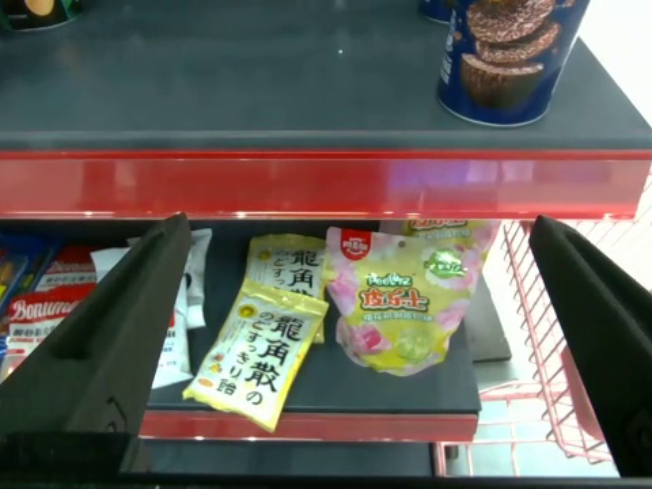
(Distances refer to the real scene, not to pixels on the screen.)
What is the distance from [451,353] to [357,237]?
237mm

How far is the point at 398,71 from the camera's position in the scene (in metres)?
0.291

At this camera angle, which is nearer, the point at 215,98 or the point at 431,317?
the point at 215,98

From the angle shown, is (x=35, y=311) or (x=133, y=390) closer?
(x=133, y=390)

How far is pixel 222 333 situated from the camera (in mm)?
630

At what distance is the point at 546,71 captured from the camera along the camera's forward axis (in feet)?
0.736

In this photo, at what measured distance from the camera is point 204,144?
241 mm

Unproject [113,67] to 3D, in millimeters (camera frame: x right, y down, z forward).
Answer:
(-147, -123, 307)

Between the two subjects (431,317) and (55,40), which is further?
(431,317)

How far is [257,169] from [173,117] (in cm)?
6.4

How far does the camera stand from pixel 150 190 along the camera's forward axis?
245mm

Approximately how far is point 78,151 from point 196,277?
466mm

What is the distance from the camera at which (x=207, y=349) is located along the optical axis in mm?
624

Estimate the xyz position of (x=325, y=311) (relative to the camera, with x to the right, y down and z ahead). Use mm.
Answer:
(0, 96, 641)

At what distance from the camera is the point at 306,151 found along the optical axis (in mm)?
240

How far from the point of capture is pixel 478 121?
0.820ft

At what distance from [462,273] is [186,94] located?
0.350m
